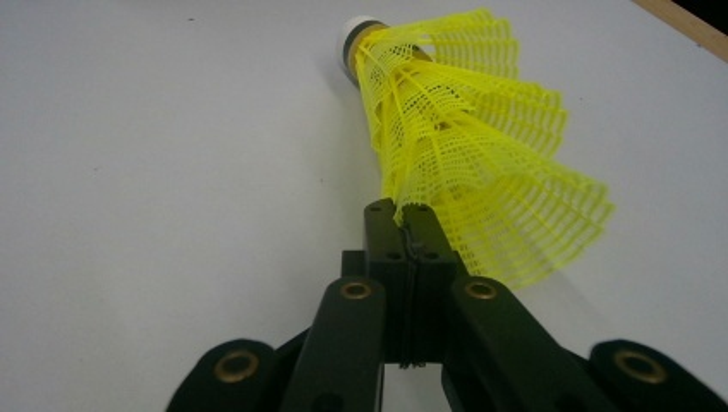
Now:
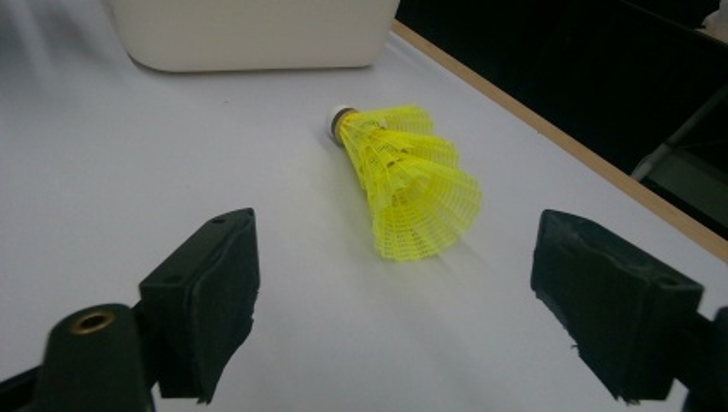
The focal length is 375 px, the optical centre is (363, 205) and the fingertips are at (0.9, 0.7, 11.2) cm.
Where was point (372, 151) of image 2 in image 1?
[396, 109]
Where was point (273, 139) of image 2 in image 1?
[253, 77]
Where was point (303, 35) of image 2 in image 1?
out of view
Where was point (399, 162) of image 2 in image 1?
[437, 135]
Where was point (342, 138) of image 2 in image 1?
[357, 73]
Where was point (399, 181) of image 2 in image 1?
[425, 180]
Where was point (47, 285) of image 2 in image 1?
out of view
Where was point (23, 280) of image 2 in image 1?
out of view
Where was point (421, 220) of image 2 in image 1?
[482, 239]
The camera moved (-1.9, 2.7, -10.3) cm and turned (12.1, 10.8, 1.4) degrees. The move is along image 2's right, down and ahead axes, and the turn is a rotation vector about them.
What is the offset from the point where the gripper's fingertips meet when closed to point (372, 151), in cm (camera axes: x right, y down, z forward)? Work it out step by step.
Same point in image 1: (396, 109)
Lens distortion: small
With the camera's turn undone = (396, 109) rotated by (-12.1, -10.8, -1.4) degrees = (324, 190)
Shift in x = 324 - 372 = -48 px
Pixels from centre = 324 - 363 = -39 px
Depth = (focal length * move right - pixels from centre * move ahead) / shift = (375 * (-1.9) - (-39) * (-10.3)) / (-48) = (-712.5 - 401.7) / (-48) = -1114.2 / (-48) = 23.2 cm
Right of the camera = (x - centre x) * depth / focal length = (372 - 363) * 23.2 / 375 = 0.6 cm
Down from the camera = (y - centre y) * depth / focal length = (151 - 205) * 23.2 / 375 = -3.3 cm
From the fingertips = (right, down, depth) - fingertips = (0.6, -3.3, 23.2) - (0.9, 0.7, 11.2) = (-0.3, -4.0, 12.0) cm
Between the fingers? no
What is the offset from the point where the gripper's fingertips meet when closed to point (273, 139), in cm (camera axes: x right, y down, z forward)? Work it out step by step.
Same point in image 1: (253, 77)
Lens distortion: small
With the camera's turn undone = (253, 77) rotated by (-12.1, -10.8, -1.4) degrees = (176, 158)
Shift in x = 176 - 273 = -97 px
Pixels from centre = 176 - 363 = -187 px
Depth = (focal length * move right - pixels from centre * move ahead) / shift = (375 * (-1.9) - (-187) * (-10.3)) / (-97) = (-712.5 - 1926.1) / (-97) = -2638.6 / (-97) = 27.2 cm
Right of the camera = (x - centre x) * depth / focal length = (273 - 363) * 27.2 / 375 = -6.5 cm
Down from the camera = (y - centre y) * depth / focal length = (139 - 205) * 27.2 / 375 = -4.8 cm
From the fingertips = (right, down, depth) - fingertips = (-6.5, -4.8, 27.2) - (0.9, 0.7, 11.2) = (-7.4, -5.5, 16.0) cm
Between the fingers? no
